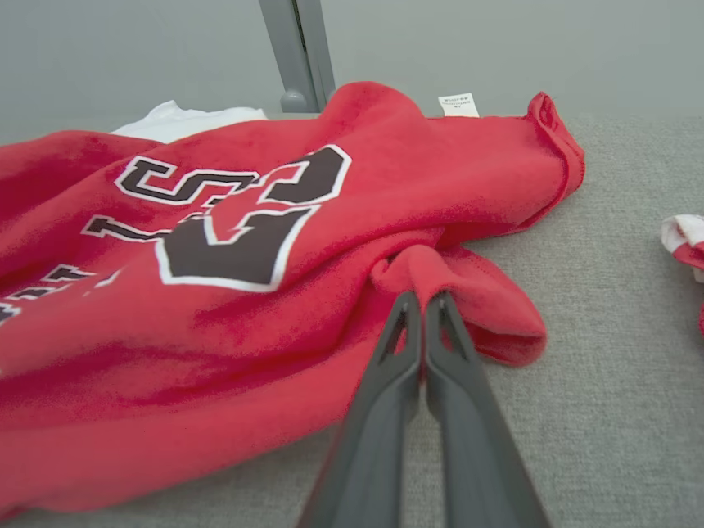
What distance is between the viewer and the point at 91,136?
22.3 cm

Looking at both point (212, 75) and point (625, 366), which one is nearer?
point (625, 366)

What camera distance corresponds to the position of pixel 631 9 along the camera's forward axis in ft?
1.400

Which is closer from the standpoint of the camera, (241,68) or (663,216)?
(663,216)

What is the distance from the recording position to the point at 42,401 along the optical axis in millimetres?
135

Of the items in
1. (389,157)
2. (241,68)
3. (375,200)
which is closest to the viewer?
(375,200)

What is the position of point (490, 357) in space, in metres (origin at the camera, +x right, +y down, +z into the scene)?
(0.054, 0.036, 0.150)

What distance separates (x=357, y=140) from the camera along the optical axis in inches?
7.24

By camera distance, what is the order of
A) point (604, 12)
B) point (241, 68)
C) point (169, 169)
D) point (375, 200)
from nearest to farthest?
point (375, 200)
point (169, 169)
point (604, 12)
point (241, 68)

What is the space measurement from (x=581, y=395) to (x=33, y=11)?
0.770 metres

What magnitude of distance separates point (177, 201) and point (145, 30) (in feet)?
1.580

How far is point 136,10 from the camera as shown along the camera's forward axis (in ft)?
1.789

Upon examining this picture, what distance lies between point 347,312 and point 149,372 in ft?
0.207

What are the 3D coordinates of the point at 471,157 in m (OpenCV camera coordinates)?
(0.061, -0.055, 0.200)

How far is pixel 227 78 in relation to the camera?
1.957 ft

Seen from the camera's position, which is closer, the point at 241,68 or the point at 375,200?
the point at 375,200

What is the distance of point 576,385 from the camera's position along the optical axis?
0.466 feet

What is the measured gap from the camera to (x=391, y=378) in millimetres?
74

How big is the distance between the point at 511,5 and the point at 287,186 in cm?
45.7

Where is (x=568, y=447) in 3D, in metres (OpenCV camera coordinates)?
(0.075, 0.064, 0.130)

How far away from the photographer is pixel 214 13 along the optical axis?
532 millimetres

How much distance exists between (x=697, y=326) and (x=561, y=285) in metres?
0.057

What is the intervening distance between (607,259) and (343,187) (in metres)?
0.129
